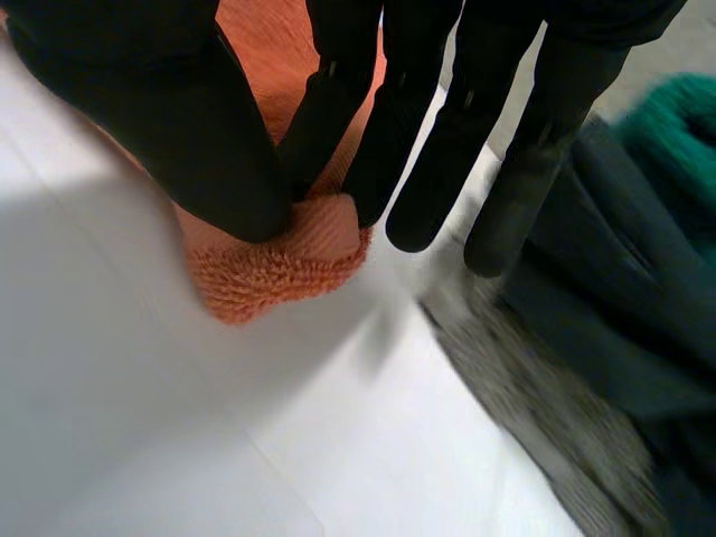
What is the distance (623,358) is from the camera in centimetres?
15.6

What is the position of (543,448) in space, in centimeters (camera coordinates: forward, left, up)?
(19.7, -8.5, -8.2)

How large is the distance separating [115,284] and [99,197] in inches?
1.07

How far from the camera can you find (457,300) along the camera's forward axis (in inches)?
7.74

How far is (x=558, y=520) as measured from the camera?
0.624ft

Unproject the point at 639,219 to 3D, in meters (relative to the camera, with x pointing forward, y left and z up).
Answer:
(0.144, -0.094, 0.015)

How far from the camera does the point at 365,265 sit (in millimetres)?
193

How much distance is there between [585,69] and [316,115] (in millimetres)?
69

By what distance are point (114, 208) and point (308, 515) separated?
0.096 m

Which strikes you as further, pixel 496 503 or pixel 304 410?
pixel 496 503

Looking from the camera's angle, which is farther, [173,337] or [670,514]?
[670,514]

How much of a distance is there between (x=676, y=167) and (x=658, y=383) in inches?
2.99

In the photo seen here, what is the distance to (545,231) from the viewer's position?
0.541ft

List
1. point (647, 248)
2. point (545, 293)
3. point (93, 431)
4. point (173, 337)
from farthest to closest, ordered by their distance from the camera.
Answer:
point (545, 293) > point (647, 248) > point (173, 337) > point (93, 431)

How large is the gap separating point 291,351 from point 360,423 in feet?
0.106

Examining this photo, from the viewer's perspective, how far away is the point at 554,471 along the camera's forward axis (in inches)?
7.78

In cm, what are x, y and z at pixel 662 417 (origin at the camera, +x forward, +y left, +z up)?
(17.7, -12.5, -6.2)

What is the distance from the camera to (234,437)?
10.8 centimetres

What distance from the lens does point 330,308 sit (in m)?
0.162

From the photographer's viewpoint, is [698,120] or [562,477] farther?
[562,477]

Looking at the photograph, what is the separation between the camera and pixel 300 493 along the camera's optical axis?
113 mm

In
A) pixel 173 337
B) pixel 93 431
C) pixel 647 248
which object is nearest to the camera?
pixel 93 431

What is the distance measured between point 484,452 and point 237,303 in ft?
0.408
